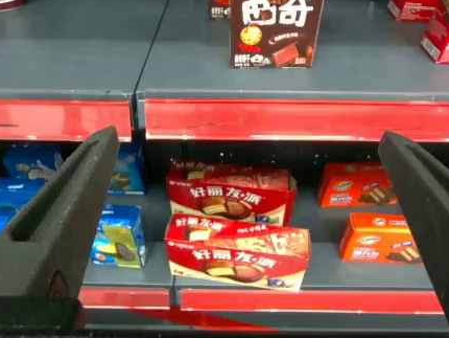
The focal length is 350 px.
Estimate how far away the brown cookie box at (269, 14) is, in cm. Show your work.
Actual size ≈ 9.6 cm
Edges: (231, 14), (321, 14)
Apparent size = 321 − 231 = 90 px
Distance = focal length × actual size ÷ apparent size = 350 × 9.6 ÷ 90 = 37.3 cm
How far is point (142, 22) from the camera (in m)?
0.49
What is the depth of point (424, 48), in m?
0.43
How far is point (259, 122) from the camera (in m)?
0.37
